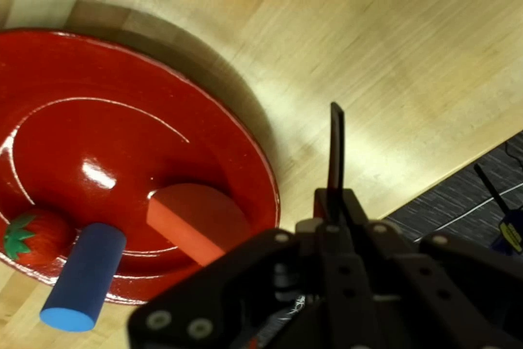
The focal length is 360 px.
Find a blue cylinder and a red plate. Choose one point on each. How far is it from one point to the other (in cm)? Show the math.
Blue cylinder: at (88, 272), depth ~ 27.5 cm
Red plate: at (103, 131), depth ~ 24.9 cm
Gap in the image plane ~ 10.8 cm
Depth gap = 27.5 - 24.9 = 2.6 cm
Straight-line distance = sqrt(gap in the image plane**2 + depth gap**2) = sqrt(10.8**2 + 2.6**2) = 11.1 cm
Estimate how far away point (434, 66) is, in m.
0.214
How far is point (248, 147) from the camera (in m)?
0.233
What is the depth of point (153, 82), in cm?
21.1
